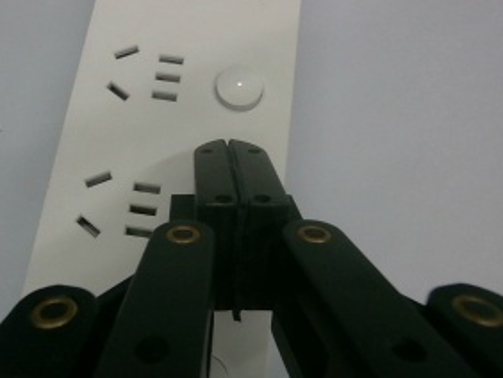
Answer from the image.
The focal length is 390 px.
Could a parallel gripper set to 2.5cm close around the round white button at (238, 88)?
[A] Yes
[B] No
A
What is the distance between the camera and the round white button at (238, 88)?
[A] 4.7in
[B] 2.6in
A
